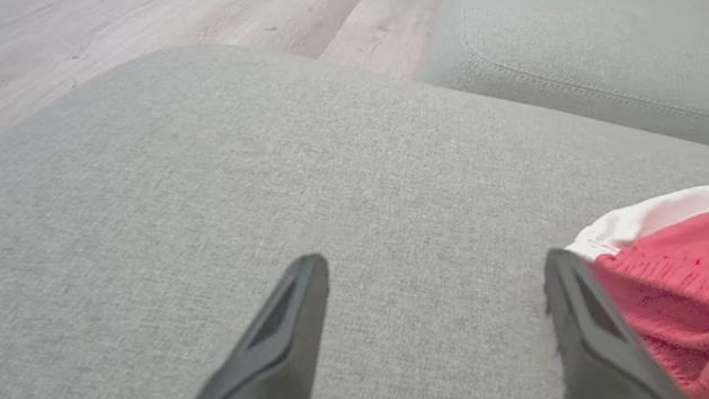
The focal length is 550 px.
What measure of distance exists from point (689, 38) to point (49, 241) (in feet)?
2.282

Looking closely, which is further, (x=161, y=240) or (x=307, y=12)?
(x=307, y=12)

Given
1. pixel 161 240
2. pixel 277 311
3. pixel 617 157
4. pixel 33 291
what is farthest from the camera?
pixel 617 157

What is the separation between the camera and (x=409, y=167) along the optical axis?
31.1 centimetres

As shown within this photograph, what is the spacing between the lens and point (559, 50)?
0.589 metres

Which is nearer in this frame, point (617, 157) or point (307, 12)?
point (617, 157)

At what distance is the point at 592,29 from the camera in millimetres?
626

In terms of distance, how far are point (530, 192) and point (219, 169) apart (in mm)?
167

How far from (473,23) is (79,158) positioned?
19.36 inches

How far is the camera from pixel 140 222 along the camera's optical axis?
0.853 ft

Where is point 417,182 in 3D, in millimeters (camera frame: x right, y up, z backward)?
(35, 10, -298)

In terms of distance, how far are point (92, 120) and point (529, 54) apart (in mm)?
433

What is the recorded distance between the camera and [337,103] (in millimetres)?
375

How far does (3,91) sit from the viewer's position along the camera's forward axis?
1.040m

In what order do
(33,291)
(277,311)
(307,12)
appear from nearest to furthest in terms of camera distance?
(277,311)
(33,291)
(307,12)

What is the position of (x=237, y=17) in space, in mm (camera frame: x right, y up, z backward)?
(-288, 457, -1453)

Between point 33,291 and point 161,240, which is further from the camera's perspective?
point 161,240

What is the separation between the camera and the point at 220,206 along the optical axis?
10.69 inches

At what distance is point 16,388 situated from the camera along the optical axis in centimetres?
19.2

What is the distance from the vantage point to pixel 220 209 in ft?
0.886

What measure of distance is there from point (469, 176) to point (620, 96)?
34.3 cm

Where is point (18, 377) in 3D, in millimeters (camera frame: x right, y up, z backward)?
(-111, -59, -195)

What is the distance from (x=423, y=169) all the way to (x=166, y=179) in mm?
133
